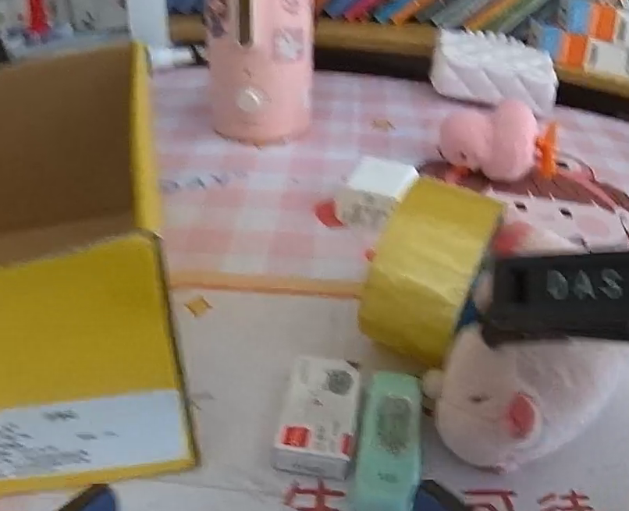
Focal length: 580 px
how far away is the white-and-red packet @ (315,414) from the camera in this shot
A. 237 mm
B. 375 mm
C. 594 mm
Answer: A
distance from camera to pixel (458,28)?
A. 1445 mm
B. 663 mm
Answer: B
please estimate depth for the mint-green case @ (390,437)
A. 109 mm
B. 465 mm
C. 225 mm
Answer: C
the camera and pixel (549,113) less than 460 mm apart?
A. No
B. Yes
Answer: A
Now find how far the pig toy @ (522,398) is from the mint-green case @ (390,437).
A. 26 mm
B. 56 mm
Answer: B
how far away is the pig toy @ (522,398) from the camera in this shot
A. 425 mm
B. 143 mm
C. 205 mm
D. 295 mm
Answer: C
Distance between pixel (549,113) and the white-and-red packet @ (315,414) please
A. 1006 mm
B. 229 mm
C. 480 mm
Answer: C
